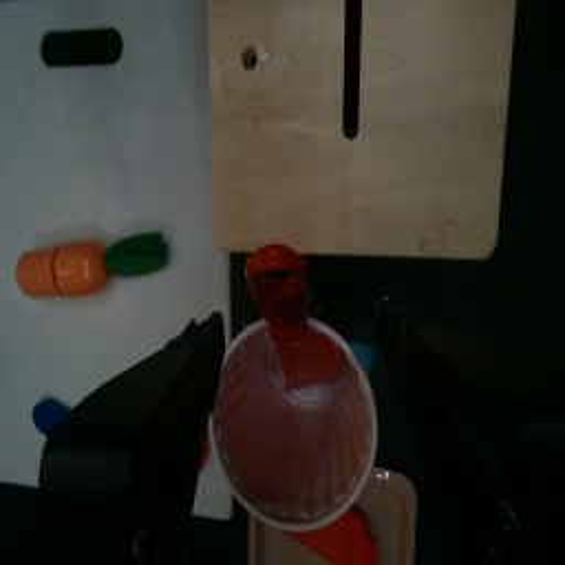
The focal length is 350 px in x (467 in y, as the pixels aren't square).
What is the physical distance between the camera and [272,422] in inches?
10.77

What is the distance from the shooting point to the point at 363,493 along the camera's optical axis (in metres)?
0.315

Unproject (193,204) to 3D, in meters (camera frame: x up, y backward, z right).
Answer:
(0.058, -0.310, -0.080)

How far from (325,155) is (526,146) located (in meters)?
0.180

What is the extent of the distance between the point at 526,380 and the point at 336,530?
0.275 m

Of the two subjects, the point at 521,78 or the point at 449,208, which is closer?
the point at 449,208

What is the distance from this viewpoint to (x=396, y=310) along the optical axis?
129 mm

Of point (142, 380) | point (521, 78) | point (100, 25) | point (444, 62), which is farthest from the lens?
point (100, 25)

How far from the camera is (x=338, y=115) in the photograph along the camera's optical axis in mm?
191

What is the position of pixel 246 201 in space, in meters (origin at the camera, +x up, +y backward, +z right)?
(0.039, -0.204, -0.022)

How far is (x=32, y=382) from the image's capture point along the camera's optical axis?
0.359m

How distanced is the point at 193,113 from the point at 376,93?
6.89 inches

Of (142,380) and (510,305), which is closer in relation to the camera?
(142,380)

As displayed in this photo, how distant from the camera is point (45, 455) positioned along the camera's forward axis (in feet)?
0.236

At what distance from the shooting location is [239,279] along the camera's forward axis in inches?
12.28

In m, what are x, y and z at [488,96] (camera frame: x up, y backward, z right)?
(0.075, -0.177, 0.106)

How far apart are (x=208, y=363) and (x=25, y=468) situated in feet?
1.237

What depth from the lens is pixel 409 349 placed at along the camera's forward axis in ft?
0.383

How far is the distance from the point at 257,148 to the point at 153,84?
0.161 metres

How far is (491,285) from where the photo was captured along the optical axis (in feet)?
0.920

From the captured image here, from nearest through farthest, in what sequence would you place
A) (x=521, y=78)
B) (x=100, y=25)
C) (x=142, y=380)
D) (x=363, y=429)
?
(x=142, y=380) → (x=363, y=429) → (x=521, y=78) → (x=100, y=25)

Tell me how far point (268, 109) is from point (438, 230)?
0.108 metres

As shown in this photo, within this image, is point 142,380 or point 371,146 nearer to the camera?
point 142,380
